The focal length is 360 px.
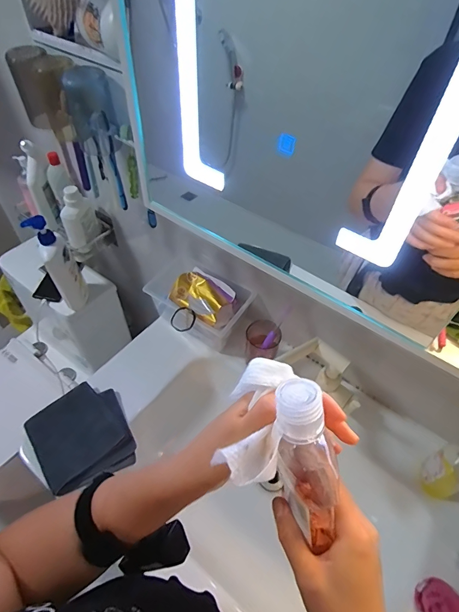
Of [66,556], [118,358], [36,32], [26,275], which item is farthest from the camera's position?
[26,275]

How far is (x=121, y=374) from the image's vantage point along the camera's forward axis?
2.584 feet

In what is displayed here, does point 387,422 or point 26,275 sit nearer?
point 387,422

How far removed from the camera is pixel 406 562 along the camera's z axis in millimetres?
604

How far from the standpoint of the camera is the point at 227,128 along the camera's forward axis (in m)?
2.227

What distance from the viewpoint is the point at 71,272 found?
0.903 m

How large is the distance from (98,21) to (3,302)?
133.4 centimetres

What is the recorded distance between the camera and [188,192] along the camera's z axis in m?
2.649

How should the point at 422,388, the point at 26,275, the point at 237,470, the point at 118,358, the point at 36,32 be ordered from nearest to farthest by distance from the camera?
the point at 237,470 < the point at 36,32 < the point at 422,388 < the point at 118,358 < the point at 26,275

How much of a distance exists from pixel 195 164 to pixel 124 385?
1.682 feet

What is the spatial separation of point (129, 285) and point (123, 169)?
0.823 m

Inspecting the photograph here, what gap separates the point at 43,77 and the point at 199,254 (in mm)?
421

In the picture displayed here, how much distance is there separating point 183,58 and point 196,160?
0.108 meters

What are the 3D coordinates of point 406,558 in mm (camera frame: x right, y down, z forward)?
(298, 426, 606)

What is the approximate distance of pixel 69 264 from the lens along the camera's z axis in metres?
0.897

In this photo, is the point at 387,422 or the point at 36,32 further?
the point at 387,422

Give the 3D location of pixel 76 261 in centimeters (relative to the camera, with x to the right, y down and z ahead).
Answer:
(-40.5, -11.9, 95.7)

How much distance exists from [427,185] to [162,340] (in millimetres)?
653

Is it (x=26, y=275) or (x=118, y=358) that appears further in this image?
(x=26, y=275)

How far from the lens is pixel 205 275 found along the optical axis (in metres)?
0.767

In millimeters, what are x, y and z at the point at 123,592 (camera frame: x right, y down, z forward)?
(-120, 325, 414)

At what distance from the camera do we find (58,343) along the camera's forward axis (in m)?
1.274

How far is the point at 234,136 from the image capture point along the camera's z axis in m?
2.268
